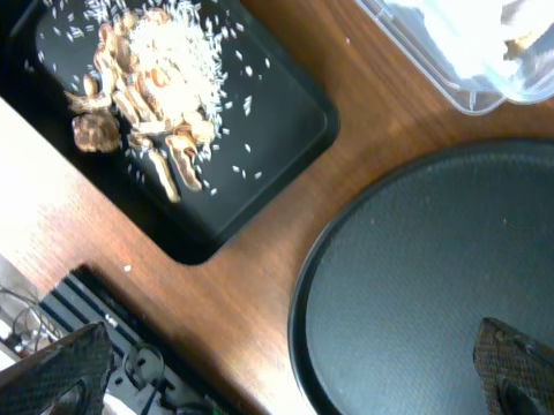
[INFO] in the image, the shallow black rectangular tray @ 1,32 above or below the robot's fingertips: above
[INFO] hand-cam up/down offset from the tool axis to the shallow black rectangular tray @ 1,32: up by 6.8 cm
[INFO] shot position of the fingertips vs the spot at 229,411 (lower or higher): higher
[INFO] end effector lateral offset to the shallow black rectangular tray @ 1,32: left by 25.3 cm
